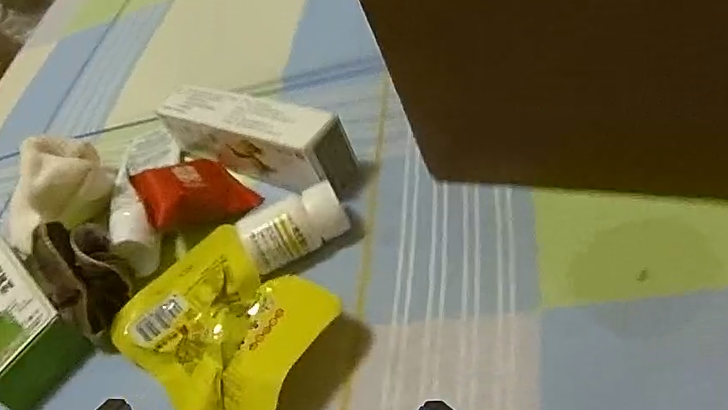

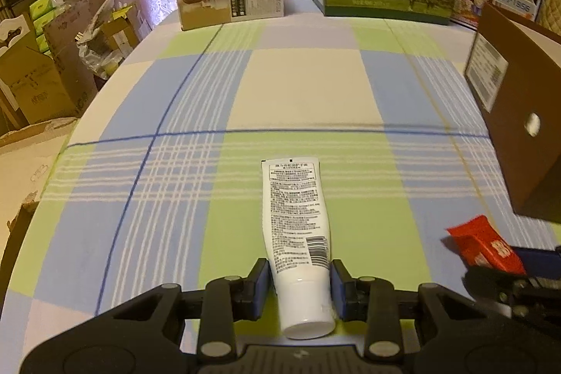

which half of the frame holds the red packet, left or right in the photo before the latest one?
left

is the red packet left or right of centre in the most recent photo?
right

